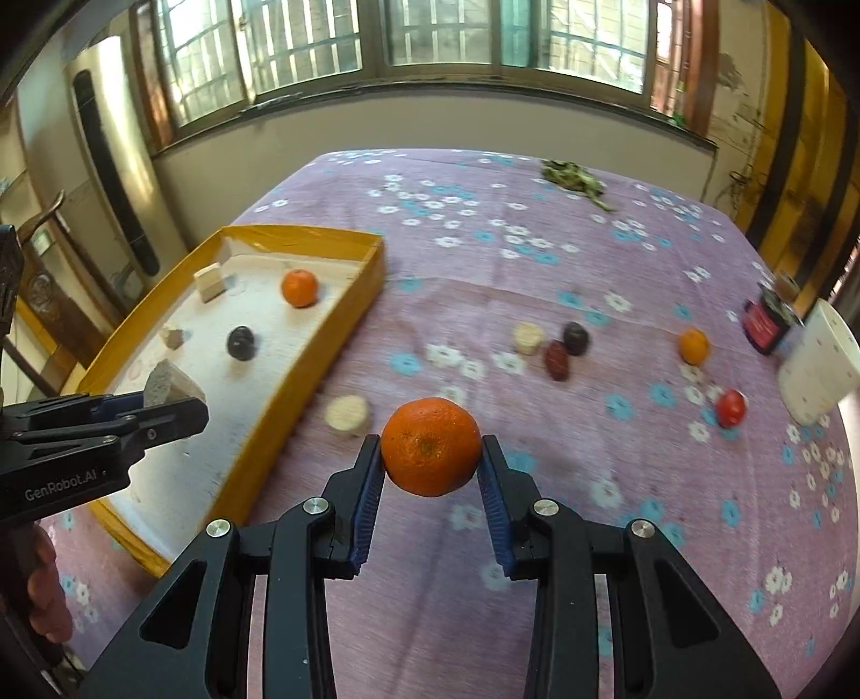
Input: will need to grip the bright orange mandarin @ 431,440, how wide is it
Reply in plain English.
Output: The real width of the bright orange mandarin @ 431,440 is roughly 3.4 cm.
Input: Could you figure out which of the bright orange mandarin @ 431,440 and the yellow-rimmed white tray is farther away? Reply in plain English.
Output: Of the bright orange mandarin @ 431,440 and the yellow-rimmed white tray, the one with the larger depth is the yellow-rimmed white tray.
